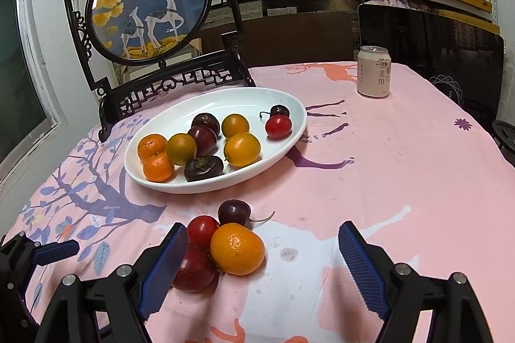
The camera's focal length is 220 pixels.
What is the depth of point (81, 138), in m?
1.01
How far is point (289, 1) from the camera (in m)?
0.95
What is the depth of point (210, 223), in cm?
17.1
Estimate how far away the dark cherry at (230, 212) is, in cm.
18.0
